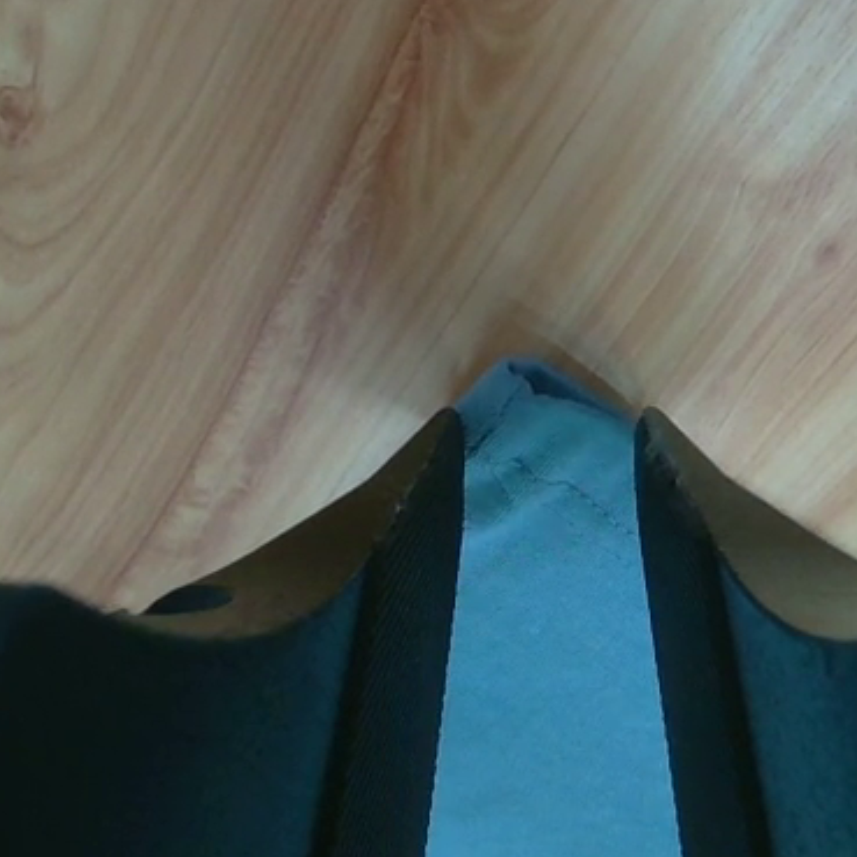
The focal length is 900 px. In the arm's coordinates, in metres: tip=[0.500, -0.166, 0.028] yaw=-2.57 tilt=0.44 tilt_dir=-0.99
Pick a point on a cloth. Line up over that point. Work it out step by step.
Cloth: at (553, 762)
Going straight down, the gripper lands at: (550, 431)
Gap right in the image ≈ 0.001 m
Gap up in the image ≈ -0.086 m
Image right, in the arm's axes = (cos(yaw), sin(yaw)) = (cos(-2.57), sin(-2.57)) = (-0.841, -0.541)
Image up, in the arm's axes = (-sin(yaw), cos(yaw)) = (0.541, -0.841)
Move = gap right × image right + gap up × image up = 0.001 × (-0.841, -0.541) + (-0.086) × (0.541, -0.841) = (-0.047, 0.072) m
Goal = tip + move = (0.500, -0.166) + (-0.047, 0.072) = (0.453, -0.094) m
Distance to move = √((-0.047)² + 0.072²) = 0.086 m
Lined up before the move (within 0.02 m)? 0.086 ≥ 0.02, so no
